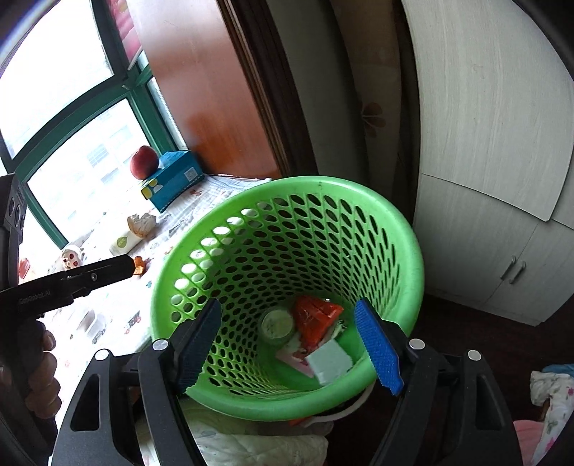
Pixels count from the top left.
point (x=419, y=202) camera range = 48 cm.
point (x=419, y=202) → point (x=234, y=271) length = 46 cm.
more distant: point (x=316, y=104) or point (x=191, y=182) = Point (x=191, y=182).
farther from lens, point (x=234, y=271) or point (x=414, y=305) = Point (x=234, y=271).
